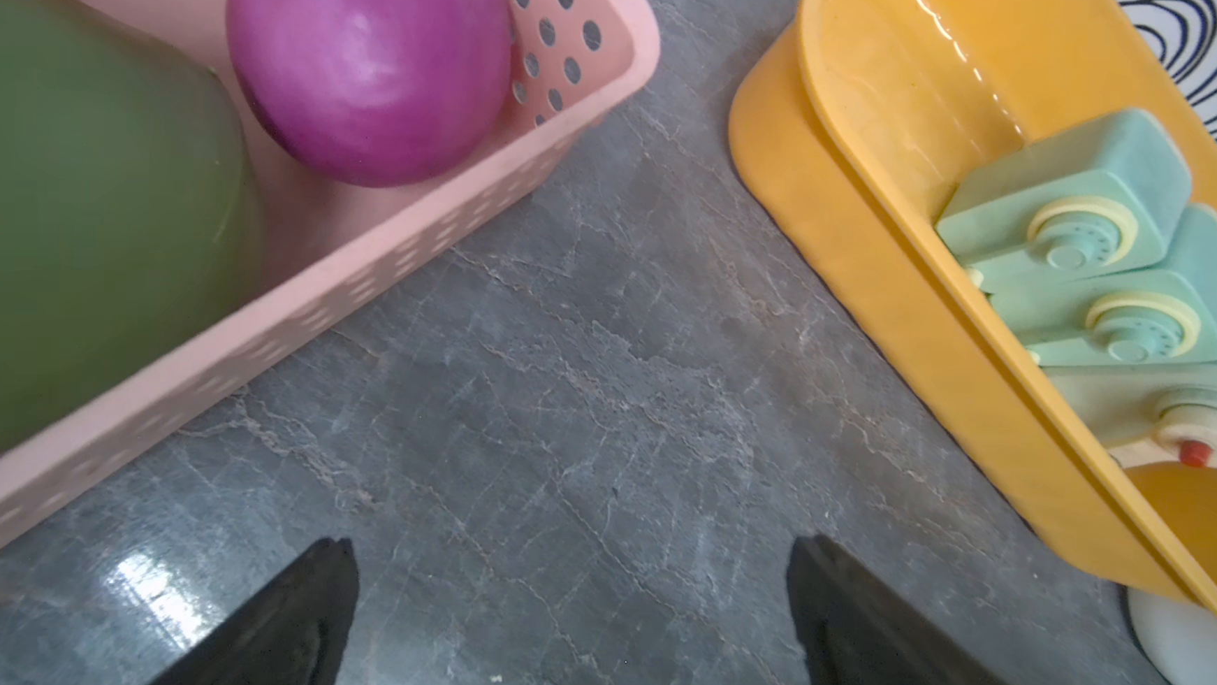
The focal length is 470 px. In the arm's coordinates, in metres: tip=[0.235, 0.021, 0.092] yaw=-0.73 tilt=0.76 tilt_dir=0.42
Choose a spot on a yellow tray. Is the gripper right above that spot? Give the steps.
Yellow tray: pixel (962, 40)
Spot straight below the gripper: (485, 483)
Error right in the picture ≈ 0.313 m
Error up in the picture ≈ 0.250 m
Picture right, in the arm's axes = (cos(yaw), sin(yaw)) = (cos(-0.73), sin(-0.73)) = (0.745, -0.667)
Picture up, in the arm's axes = (-sin(yaw), cos(yaw)) = (0.667, 0.745)
Move = error right × picture right + error up × picture up = 0.313 × (0.745, -0.667) + 0.250 × (0.667, 0.745) = (0.400, -0.023) m
Target = tip + move = (0.235, 0.021) + (0.400, -0.023) = (0.635, -0.002) m
Length of the move = √(0.400² + (-0.023)²) = 0.401 m
Lined up (within 0.02 m)? 0.401 ≥ 0.02, so no
